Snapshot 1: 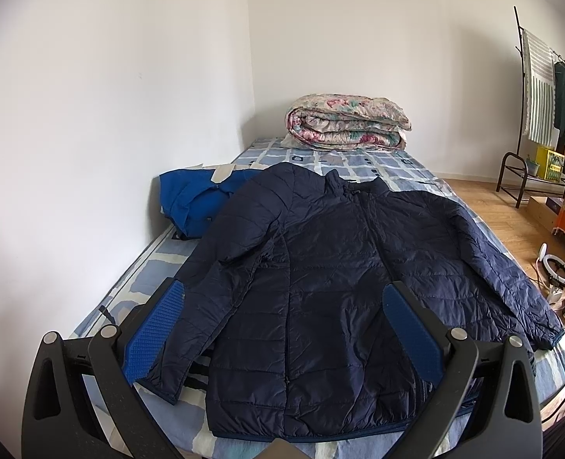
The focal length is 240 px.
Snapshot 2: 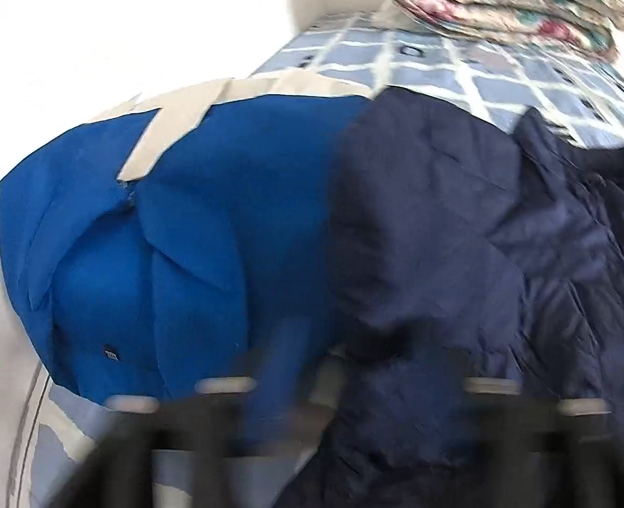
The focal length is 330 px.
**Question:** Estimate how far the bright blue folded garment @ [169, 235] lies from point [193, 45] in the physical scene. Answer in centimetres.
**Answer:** Close to 48.9 cm.

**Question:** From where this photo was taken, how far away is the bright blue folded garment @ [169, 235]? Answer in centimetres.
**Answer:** About 16.1 cm from the camera.

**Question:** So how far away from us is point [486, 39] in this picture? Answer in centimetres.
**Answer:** I'd say 59.2 cm.

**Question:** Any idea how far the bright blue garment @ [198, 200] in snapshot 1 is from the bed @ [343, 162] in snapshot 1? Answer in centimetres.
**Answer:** Roughly 73.4 cm in a straight line.

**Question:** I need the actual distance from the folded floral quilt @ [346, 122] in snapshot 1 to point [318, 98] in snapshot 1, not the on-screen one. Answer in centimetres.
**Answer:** Around 21.1 cm.

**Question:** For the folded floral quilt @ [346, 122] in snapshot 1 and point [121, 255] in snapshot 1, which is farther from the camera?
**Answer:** The folded floral quilt @ [346, 122] in snapshot 1, it's more distant.

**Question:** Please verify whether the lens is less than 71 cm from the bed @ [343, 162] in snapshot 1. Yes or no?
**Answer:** No

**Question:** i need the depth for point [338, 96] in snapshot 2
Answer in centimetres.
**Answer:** It's 23.2 cm away.

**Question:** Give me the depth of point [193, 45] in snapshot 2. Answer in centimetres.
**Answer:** 46.3 cm from the camera.

